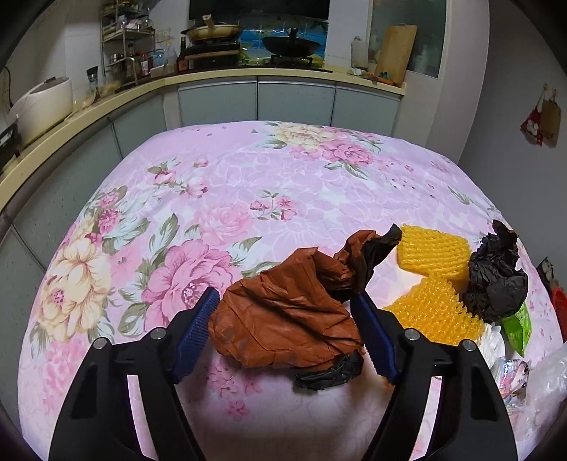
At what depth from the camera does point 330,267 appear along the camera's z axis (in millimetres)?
96

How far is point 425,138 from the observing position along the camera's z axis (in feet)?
2.586

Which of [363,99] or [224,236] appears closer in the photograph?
[224,236]

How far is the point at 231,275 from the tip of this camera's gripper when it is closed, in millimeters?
40

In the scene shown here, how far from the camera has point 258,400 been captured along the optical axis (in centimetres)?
9.3

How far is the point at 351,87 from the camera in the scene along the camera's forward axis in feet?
2.727

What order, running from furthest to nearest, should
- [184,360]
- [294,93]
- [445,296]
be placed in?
1. [294,93]
2. [445,296]
3. [184,360]

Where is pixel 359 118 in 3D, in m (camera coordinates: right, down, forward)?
(0.388, -0.594, 0.949)

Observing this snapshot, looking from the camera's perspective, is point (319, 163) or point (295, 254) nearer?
point (295, 254)

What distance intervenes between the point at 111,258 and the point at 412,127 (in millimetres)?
1201

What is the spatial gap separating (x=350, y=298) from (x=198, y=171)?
0.212 metres

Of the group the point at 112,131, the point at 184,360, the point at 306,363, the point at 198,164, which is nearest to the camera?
the point at 184,360

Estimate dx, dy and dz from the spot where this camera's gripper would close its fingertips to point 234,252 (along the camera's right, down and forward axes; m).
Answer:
(-0.036, -0.022, 0.030)

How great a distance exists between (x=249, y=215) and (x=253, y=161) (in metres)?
0.095

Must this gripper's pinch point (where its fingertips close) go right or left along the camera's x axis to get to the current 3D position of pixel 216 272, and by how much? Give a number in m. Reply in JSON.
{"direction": "left", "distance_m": 0.047}

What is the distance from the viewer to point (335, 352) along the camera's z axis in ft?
0.300

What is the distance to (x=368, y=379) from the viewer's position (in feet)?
0.335

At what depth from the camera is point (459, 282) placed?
0.459ft

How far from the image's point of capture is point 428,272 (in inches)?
5.84

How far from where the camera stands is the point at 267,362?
0.087m

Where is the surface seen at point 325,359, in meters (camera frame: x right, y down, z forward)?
(0.020, 0.058, 0.089)

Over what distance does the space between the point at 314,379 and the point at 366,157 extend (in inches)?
11.50

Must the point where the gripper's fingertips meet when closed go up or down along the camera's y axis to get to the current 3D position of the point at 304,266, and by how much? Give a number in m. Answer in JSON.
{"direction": "up", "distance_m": 0.022}

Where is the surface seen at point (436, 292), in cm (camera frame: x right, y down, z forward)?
(10.9, 4.0, 12.4)

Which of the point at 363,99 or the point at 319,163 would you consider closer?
the point at 319,163

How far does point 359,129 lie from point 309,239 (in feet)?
3.488
